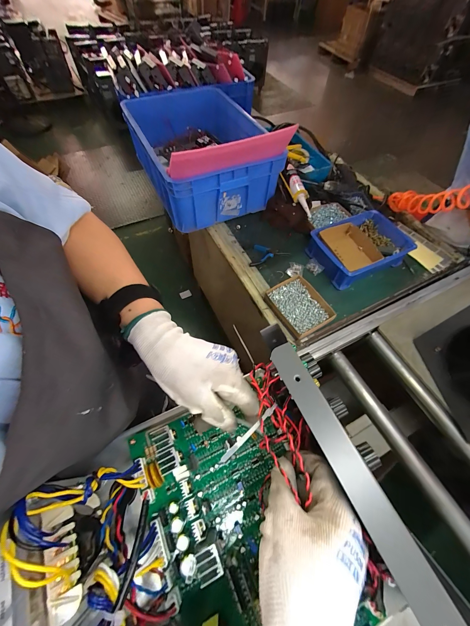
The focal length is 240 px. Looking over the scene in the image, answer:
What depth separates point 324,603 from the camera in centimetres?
14.2

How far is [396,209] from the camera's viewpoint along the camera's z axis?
1002mm

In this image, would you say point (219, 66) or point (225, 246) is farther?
point (219, 66)

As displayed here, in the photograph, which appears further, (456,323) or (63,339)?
(456,323)

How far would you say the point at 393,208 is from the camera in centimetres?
101.9

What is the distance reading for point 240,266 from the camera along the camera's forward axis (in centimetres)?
82.2

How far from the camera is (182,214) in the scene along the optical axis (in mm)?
817

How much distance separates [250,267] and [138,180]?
1.922m

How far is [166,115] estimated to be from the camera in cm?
103.5

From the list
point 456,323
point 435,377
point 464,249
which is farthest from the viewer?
point 464,249

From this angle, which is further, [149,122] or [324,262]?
[149,122]

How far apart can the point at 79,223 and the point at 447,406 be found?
34.48 inches

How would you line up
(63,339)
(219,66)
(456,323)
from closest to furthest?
(63,339)
(456,323)
(219,66)

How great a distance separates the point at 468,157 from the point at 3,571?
1151mm

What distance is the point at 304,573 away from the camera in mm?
149

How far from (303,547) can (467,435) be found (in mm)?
694

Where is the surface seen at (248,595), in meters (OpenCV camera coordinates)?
(0.012, 0.262, 0.226)

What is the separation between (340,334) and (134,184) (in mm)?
2229

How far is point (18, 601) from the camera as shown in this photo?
0.166 meters

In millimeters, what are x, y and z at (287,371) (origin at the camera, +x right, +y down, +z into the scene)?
(48, 54, 224)

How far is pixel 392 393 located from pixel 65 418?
973 mm

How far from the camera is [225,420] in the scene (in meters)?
0.247

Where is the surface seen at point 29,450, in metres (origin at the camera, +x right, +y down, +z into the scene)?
(-0.136, 0.091, 0.162)
